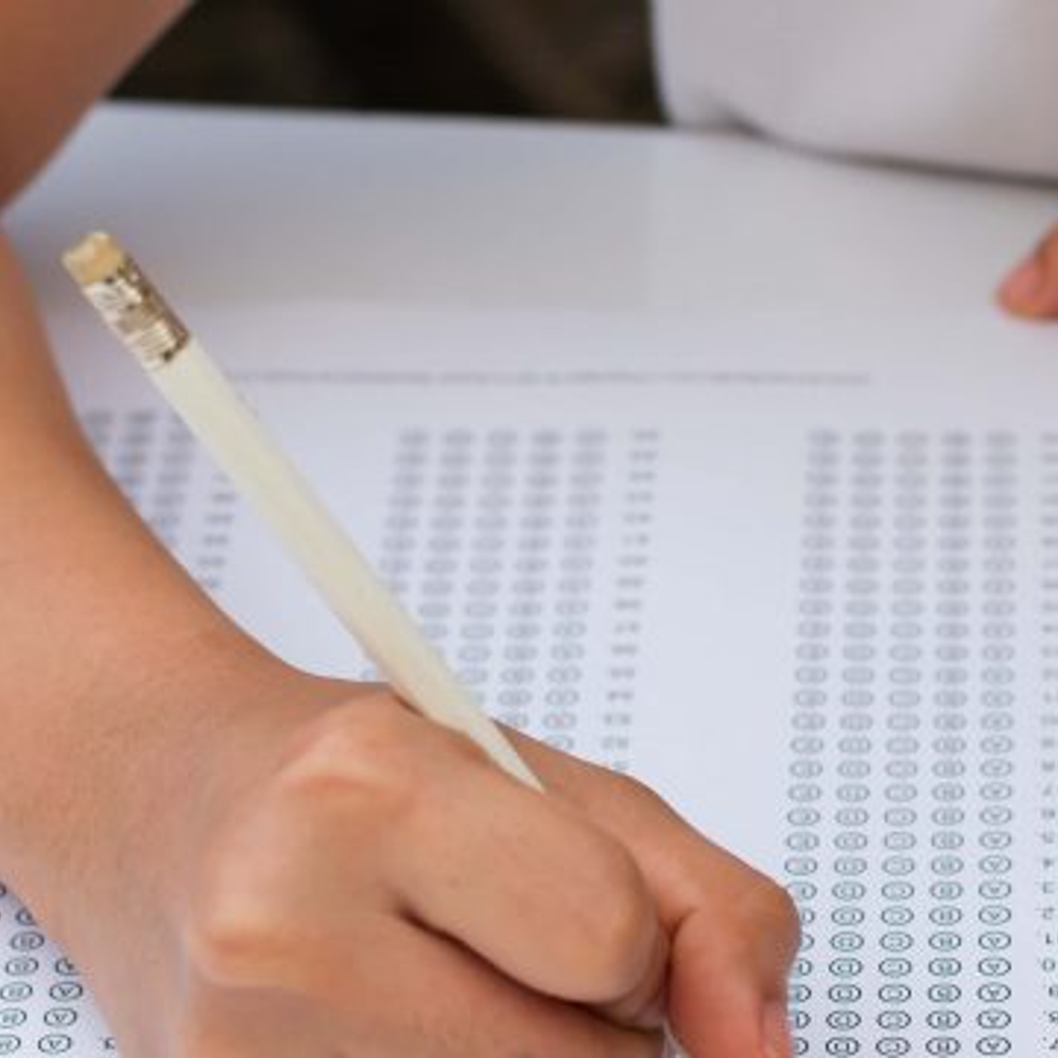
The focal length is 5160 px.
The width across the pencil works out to 1 cm.
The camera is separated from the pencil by 83 cm.
